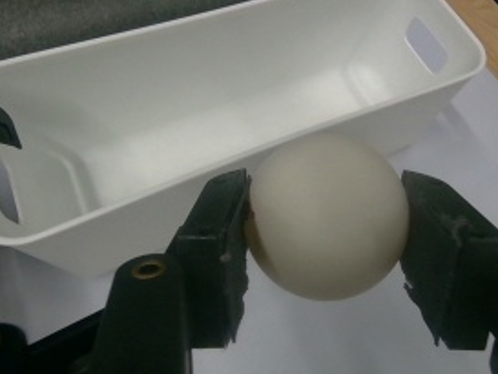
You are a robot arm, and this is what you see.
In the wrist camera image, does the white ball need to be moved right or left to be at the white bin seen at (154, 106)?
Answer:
left
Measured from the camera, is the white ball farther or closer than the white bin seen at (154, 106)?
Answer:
closer
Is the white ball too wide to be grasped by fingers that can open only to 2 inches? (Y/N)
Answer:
N
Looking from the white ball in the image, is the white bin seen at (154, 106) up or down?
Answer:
up
